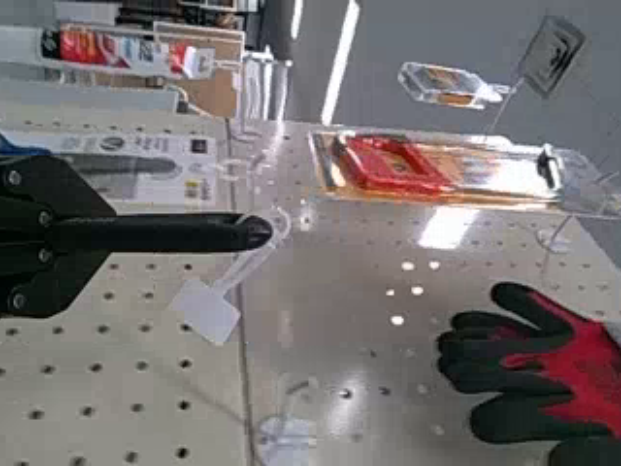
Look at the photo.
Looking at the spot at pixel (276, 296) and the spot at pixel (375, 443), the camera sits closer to the spot at pixel (375, 443).
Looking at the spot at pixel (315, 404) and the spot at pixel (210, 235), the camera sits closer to the spot at pixel (210, 235).
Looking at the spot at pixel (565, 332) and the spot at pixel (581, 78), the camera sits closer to the spot at pixel (565, 332).
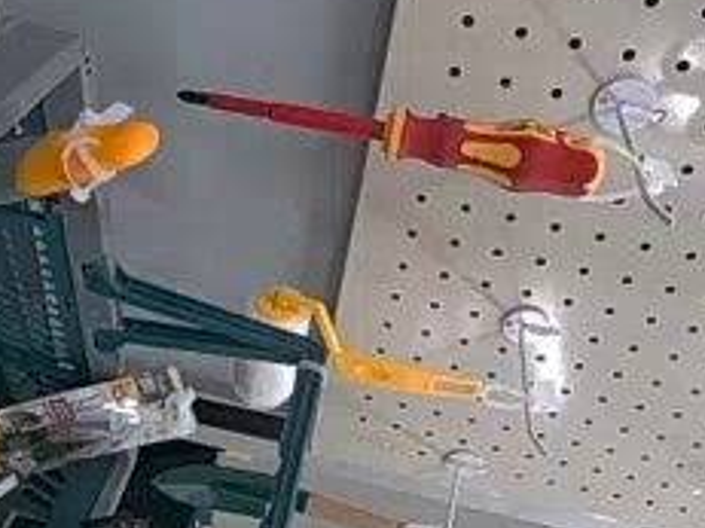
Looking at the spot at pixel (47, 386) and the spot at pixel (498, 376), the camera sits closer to the spot at pixel (47, 386).
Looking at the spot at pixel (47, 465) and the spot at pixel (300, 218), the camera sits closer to the spot at pixel (47, 465).
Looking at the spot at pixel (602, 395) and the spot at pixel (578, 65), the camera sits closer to the spot at pixel (578, 65).
